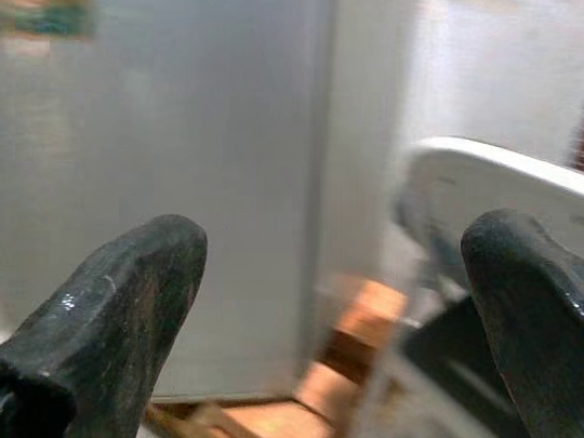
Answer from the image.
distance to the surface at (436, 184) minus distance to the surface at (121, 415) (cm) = 34.7
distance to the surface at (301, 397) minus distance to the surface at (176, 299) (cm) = 70.4
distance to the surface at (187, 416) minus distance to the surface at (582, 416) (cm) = 85.3
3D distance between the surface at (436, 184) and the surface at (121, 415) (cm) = 38.8
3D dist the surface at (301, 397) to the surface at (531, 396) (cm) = 76.9
